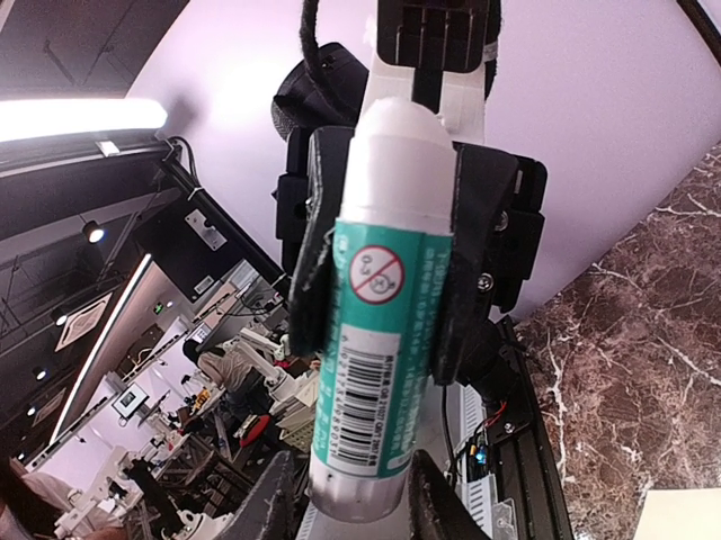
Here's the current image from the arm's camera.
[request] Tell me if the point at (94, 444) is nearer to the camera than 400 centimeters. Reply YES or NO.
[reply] YES.
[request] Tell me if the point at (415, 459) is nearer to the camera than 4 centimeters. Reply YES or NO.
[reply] NO.
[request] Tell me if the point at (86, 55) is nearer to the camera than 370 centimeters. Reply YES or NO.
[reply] YES.
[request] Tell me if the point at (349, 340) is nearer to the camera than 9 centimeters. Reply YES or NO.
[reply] YES.
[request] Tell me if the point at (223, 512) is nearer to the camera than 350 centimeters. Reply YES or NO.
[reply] YES.
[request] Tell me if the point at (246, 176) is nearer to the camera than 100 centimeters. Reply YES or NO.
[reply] YES.
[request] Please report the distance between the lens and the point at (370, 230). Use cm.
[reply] 6.6 centimeters.
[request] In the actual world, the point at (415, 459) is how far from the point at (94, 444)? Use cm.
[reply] 363.8 centimeters.
